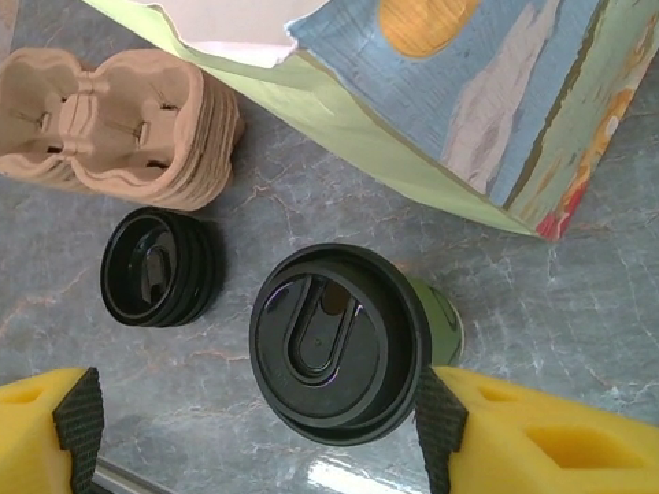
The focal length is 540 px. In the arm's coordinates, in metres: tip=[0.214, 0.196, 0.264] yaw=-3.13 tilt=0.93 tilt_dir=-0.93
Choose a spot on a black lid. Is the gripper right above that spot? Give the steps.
Black lid: at (340, 334)
Where the gripper would land: (545, 347)
Offset right in the picture ≈ -0.057 m
Offset up in the picture ≈ 0.008 m
Picture right, in the arm's axes = (cos(yaw), sin(yaw)) = (cos(-3.13), sin(-3.13)) = (-1.000, -0.012)
Picture up, in the arm's axes = (-sin(yaw), cos(yaw)) = (0.012, -1.000)
Move = offset right · picture right + offset up · picture up = -0.057 · (-1.000, -0.012) + 0.008 · (0.012, -1.000) = (0.057, -0.007) m
New position = tip + move = (0.214, 0.196) + (0.057, -0.007) = (0.271, 0.189) m
Distance to move = √(0.057² + (-0.007)²) = 0.057 m
Lined up (within 0.02 m)? 0.057 ≥ 0.02, so no
